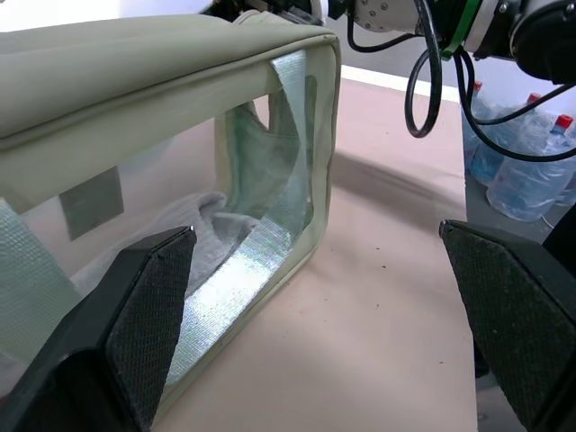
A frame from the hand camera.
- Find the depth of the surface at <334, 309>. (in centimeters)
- around 23.1 centimeters
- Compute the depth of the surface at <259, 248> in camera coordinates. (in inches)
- around 8.8 inches
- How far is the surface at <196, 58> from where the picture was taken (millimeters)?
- around 130 millimeters
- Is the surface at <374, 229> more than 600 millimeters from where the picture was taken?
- nope
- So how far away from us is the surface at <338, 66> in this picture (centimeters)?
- around 21.0 centimeters
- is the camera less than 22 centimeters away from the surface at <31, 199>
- yep
